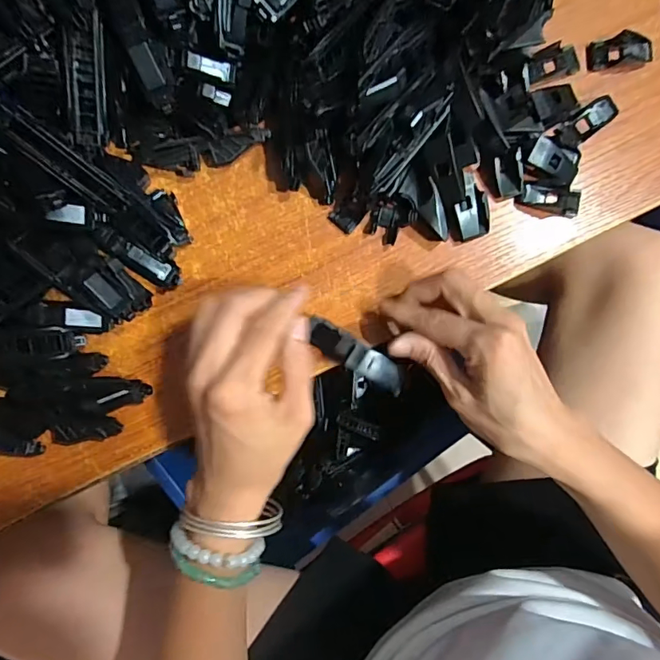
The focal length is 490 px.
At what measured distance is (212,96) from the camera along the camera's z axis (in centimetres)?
31.2

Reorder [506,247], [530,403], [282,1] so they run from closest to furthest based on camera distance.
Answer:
[530,403] → [282,1] → [506,247]

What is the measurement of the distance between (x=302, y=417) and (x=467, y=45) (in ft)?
0.794

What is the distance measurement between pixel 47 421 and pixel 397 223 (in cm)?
25.6

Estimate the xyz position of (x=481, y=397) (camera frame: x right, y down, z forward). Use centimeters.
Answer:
(8.4, 3.9, 26.4)

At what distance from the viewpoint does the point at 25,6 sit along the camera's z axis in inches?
10.30

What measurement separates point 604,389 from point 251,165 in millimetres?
333

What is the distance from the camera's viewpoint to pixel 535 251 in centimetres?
33.4

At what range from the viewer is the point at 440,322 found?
27.5 cm

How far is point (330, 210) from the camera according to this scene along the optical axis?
13.00 inches

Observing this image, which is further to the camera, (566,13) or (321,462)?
(321,462)

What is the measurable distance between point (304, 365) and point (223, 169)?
0.485 ft

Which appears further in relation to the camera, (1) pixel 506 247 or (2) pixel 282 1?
(1) pixel 506 247

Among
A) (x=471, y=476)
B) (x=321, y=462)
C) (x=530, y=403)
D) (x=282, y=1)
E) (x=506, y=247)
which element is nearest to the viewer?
(x=530, y=403)

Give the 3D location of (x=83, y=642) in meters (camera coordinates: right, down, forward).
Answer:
(-0.184, 0.235, 0.356)

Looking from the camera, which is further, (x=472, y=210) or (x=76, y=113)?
(x=472, y=210)

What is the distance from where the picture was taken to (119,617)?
0.364m

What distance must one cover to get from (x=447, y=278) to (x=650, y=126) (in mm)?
195

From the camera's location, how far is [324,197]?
32.1cm

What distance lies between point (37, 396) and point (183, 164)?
6.73 inches

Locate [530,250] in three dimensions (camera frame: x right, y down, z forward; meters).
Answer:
(0.138, -0.052, 0.334)

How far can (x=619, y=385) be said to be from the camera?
400 mm

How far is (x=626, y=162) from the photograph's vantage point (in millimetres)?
337
